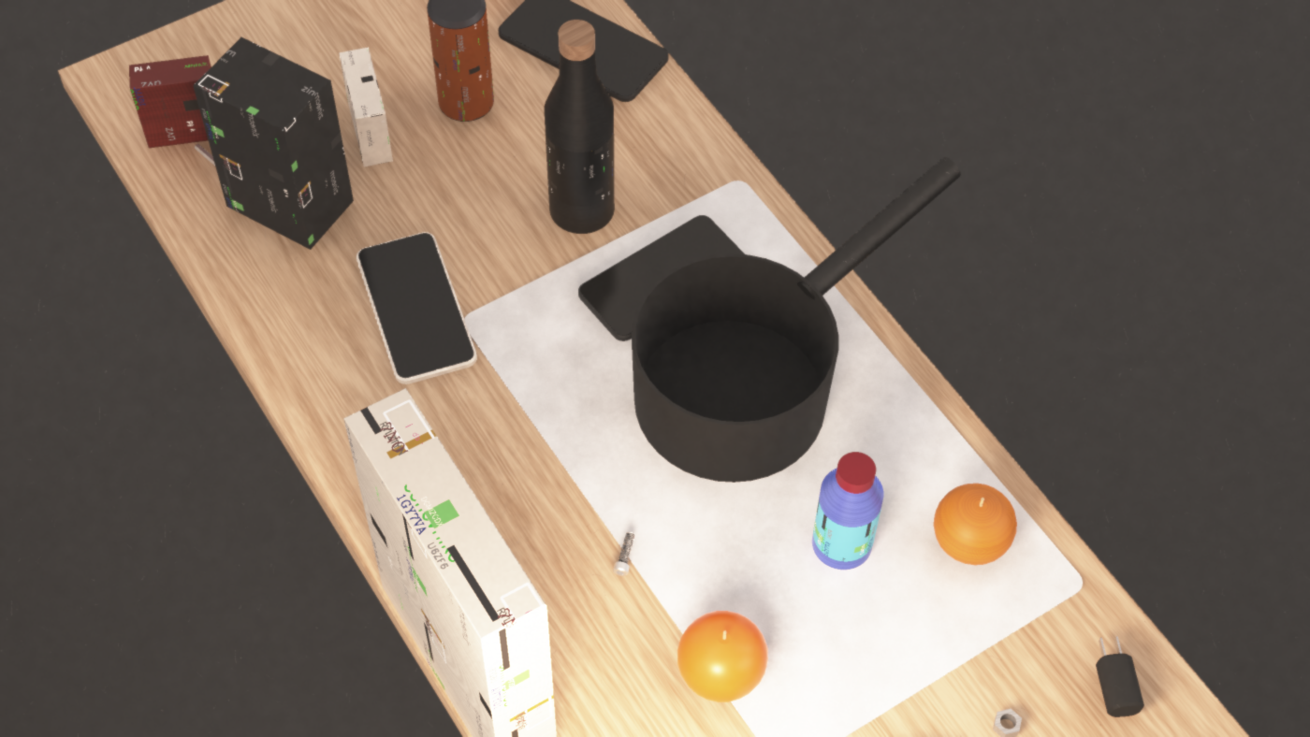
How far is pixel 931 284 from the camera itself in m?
2.868

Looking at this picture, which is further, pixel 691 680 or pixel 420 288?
pixel 420 288

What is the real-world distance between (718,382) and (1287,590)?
1.256 meters

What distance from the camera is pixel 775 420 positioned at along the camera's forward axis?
1.539 meters

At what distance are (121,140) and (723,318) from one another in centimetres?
59.7

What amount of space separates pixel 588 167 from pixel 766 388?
247 mm

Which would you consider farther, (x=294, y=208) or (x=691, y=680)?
(x=294, y=208)

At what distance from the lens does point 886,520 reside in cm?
159.7

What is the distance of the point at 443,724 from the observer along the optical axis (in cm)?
247.5

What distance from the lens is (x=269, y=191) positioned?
5.586 ft

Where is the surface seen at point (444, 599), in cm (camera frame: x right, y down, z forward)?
(-14.2, 15.6, 130.7)

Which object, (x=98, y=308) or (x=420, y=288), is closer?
(x=420, y=288)

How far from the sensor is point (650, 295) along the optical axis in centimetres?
160.7

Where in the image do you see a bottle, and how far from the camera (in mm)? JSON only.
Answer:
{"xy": [848, 513], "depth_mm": 1499}

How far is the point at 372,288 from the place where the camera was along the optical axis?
1713 mm

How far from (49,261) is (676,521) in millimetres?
1599

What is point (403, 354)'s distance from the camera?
65.92 inches

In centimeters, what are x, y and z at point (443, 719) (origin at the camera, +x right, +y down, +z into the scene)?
(-27.1, 45.0, 247.8)

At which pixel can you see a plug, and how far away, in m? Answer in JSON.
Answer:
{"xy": [1119, 683], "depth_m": 1.494}
